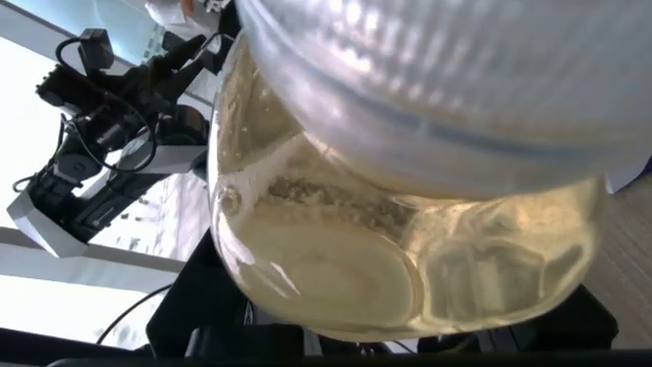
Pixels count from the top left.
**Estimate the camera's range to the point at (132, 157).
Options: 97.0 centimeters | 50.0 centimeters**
50.0 centimeters

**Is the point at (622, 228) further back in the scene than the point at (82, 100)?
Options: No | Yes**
No

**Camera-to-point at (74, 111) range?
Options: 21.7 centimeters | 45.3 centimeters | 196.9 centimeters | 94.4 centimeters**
45.3 centimeters

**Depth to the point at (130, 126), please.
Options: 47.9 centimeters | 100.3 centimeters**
47.9 centimeters

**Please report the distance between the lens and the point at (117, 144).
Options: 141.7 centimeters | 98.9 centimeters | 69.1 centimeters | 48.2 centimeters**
48.2 centimeters

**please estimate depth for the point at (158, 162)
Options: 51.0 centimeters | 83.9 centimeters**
51.0 centimeters

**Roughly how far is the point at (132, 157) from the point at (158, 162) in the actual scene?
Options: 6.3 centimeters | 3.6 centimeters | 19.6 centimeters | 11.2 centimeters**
3.6 centimeters

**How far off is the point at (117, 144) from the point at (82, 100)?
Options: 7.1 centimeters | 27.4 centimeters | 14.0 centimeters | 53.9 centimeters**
7.1 centimeters

